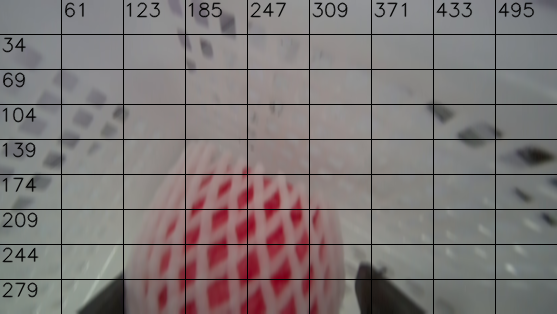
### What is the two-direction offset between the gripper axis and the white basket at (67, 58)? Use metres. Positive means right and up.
(-0.071, 0.078)

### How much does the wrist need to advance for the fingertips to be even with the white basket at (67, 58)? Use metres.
0.031

